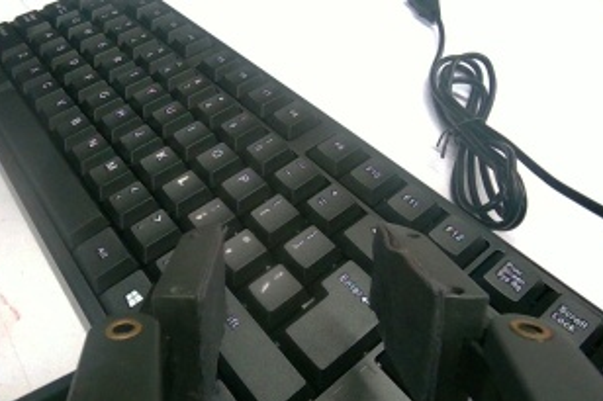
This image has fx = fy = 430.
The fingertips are 5 cm off the work surface.
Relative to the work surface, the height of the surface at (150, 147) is 2 cm.
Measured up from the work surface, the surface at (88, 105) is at 2 cm.
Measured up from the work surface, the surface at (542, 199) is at 0 cm.
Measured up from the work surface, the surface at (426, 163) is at 0 cm.
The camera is 14 cm above the work surface.
